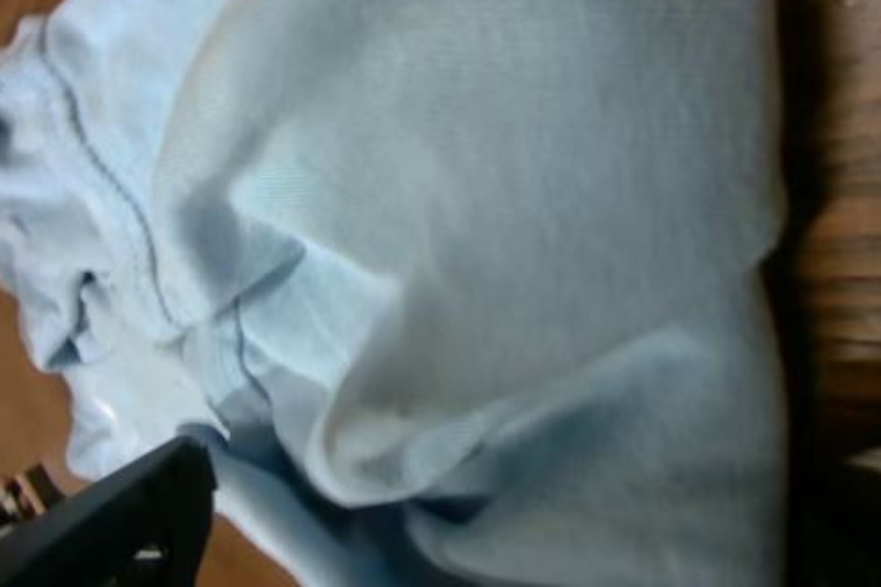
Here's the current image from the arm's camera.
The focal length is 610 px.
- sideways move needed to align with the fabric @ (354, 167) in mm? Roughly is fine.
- From here, 15 mm to the left.
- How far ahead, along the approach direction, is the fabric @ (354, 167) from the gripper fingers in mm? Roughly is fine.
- 9 mm more.
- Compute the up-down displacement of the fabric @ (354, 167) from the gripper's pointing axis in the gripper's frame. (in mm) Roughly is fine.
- Offset is 46 mm up.
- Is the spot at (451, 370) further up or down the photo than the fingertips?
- The spot at (451, 370) is further up in the photo.
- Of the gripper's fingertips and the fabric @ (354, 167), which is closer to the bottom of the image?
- The gripper's fingertips are nearer the bottom of the image than the fabric @ (354, 167).
